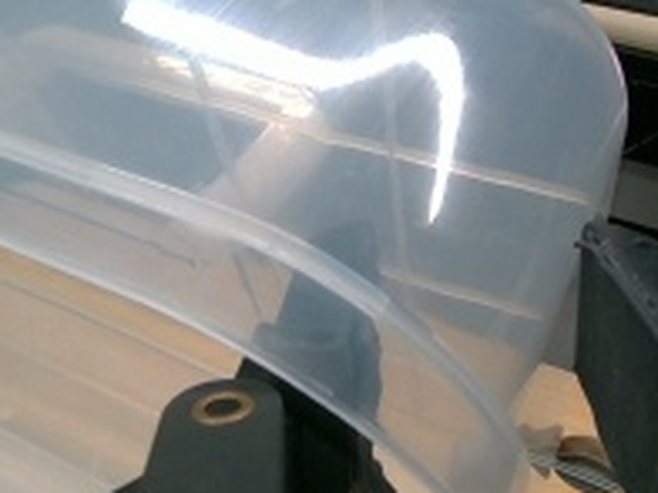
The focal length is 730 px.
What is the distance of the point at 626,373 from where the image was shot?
77mm

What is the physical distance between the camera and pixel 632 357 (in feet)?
0.246

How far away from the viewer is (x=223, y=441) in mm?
63

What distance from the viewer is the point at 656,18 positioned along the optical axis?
1.242 metres

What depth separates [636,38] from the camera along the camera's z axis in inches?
42.77

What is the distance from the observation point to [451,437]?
73mm

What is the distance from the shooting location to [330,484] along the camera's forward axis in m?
0.072

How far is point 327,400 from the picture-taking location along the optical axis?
7.0 centimetres
